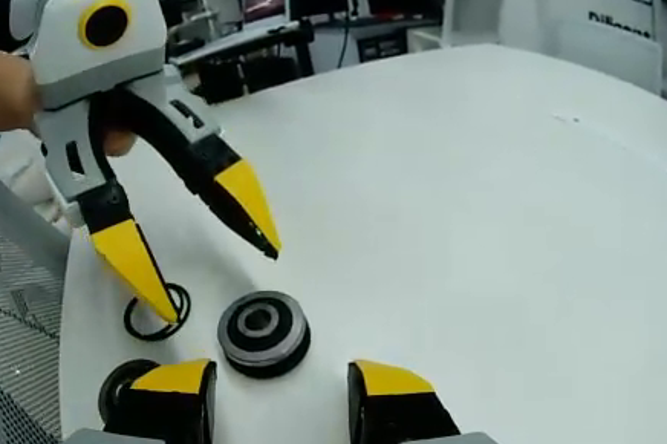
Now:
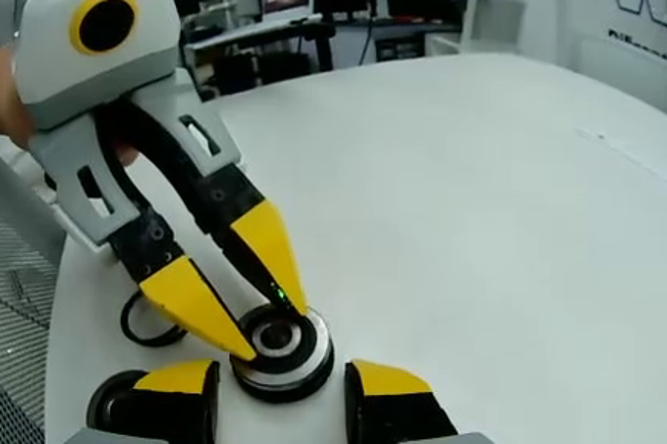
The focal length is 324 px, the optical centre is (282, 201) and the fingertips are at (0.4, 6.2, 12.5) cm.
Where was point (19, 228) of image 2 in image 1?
[22, 245]
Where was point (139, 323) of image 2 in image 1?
[141, 321]
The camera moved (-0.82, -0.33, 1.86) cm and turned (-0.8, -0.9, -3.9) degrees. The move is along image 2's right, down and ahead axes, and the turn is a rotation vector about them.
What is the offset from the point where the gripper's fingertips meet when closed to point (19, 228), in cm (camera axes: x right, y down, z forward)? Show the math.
In image 1: (22, 245)
Lens distortion: too large to triangulate
Estimated depth ≈ 22.5 cm
Right of the camera ≈ -24.3 cm
Down from the camera ≈ 2.5 cm
From the fingertips = (right, down, depth) − fingertips = (-24.3, 2.5, 22.5) − (0.4, 6.2, 12.5) = (-24.7, -3.7, 10.0) cm
Would closing now pinch that exact spot? no
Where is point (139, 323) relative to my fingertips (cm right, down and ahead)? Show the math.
In image 1: (141, 321)
Lens distortion: too large to triangulate
Estimated depth ≈ 15.8 cm
Right of the camera ≈ -7.9 cm
Down from the camera ≈ 6.8 cm
From the fingertips = (right, down, depth) − fingertips = (-7.9, 6.8, 15.8) − (0.4, 6.2, 12.5) = (-8.3, 0.6, 3.3) cm
Would closing now pinch that exact spot? no
